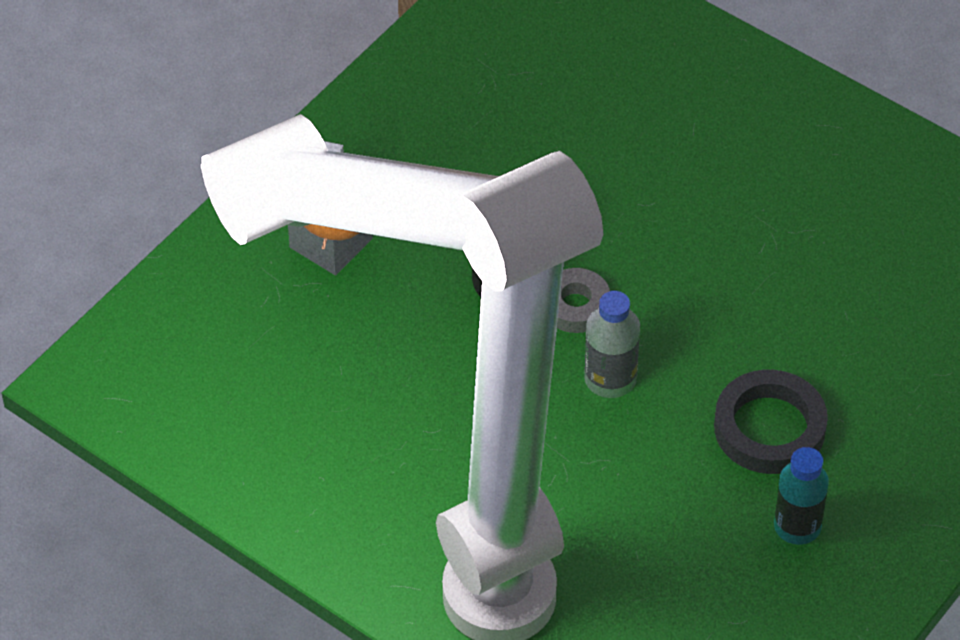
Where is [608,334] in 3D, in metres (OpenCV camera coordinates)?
(0.127, 0.014, 2.984)

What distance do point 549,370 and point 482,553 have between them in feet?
0.916

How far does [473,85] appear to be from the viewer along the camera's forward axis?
331.5cm

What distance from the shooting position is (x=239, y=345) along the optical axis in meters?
3.099

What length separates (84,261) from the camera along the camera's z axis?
4.356m

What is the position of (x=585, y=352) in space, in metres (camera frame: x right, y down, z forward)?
(0.106, 0.033, 3.038)

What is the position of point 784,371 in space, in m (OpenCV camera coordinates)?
(0.308, 0.052, 3.046)

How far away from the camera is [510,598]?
2.856m

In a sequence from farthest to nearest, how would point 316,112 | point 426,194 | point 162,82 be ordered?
point 162,82
point 316,112
point 426,194

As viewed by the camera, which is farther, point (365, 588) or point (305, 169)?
point (365, 588)

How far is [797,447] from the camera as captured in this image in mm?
2989

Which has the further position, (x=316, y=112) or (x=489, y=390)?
(x=316, y=112)

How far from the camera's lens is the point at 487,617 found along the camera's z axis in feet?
9.376

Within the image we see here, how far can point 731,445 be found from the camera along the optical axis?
2.993m

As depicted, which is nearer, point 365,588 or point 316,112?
point 365,588

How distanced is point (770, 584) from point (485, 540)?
0.316 meters

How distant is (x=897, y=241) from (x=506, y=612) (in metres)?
0.635

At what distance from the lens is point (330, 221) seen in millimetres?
2513

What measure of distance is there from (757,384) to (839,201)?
0.919 feet

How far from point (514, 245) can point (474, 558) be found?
0.502 m

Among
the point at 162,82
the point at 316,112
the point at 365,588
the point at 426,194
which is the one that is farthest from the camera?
the point at 162,82

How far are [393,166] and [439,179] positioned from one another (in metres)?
0.056

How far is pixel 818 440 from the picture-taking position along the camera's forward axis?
2.994 meters
